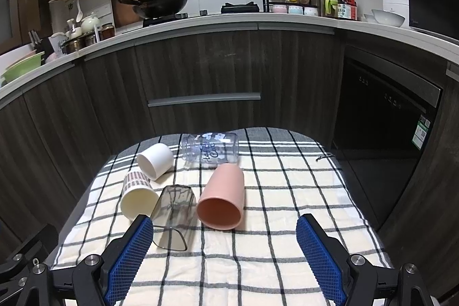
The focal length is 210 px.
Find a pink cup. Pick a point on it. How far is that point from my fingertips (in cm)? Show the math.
Where the fingertips would meet: pixel (225, 218), depth ≈ 12.9 cm
Pink cup: pixel (220, 206), depth ≈ 34.9 cm
Ahead = object depth − fingertip depth = 34.9 − 12.9 = 22.0 cm
Right of the fingertips ≈ -0.7 cm
Down from the fingertips ≈ 4.1 cm
Distance = √(ahead² + right² + down²) = √(22.0² + (-0.7)² + 4.1²) = 22.4 cm
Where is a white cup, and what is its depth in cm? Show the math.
Location: (156, 160)
Edges: (148, 148), (164, 173)
Apparent size = √((164 − 148)² + (173 − 148)²) = 30 px
Actual size ≈ 6.5 cm
Distance = focal length × actual size / apparent size = 210 × 6.5 / 30 = 45.5 cm
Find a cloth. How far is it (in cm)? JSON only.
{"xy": [241, 299], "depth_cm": 24.0}
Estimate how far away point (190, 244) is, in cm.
32.1
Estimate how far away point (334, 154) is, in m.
1.035
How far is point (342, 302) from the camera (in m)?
0.055
